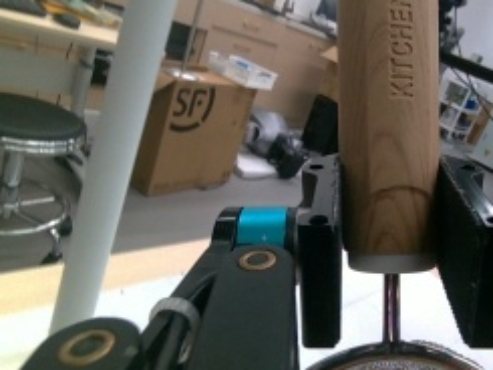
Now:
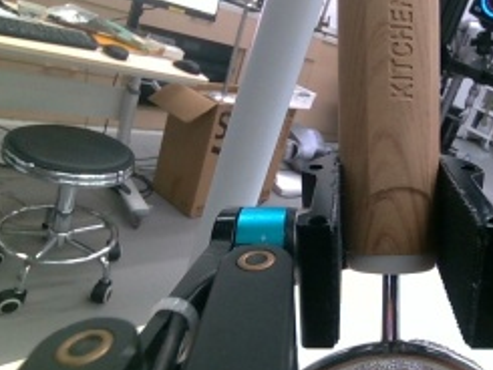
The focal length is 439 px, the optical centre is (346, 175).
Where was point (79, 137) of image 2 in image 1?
[27, 105]
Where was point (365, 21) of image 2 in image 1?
moved
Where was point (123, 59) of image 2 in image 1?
[75, 27]
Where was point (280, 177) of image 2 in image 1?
[241, 159]
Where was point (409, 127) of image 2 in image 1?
moved
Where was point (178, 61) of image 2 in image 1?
hidden
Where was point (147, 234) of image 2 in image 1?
hidden
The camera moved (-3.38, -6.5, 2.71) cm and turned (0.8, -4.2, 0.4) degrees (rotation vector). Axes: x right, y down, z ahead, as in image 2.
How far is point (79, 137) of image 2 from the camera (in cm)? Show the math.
Match in image 1: (27, 105)
Lens distortion: small
Without the rotation = (27, 105) rotated by (-0.8, 4.2, -0.4) degrees = (74, 116)
Disparity in y = 116 - 137 = -21 px
Pixels from centre = 116 - 175 = -59 px
Depth = (focal length * move down - pixels from centre * move ahead) / disparity = (439 * (-6.5) - (-59) * 2.71) / (-21) = (-2853.5 - (-159.89)) / (-21) = -2693.61 / (-21) = 128.3 cm
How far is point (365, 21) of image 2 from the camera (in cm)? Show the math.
Match in image 1: it moved, so can't triangulate
Depth by eye: about 10.0 cm
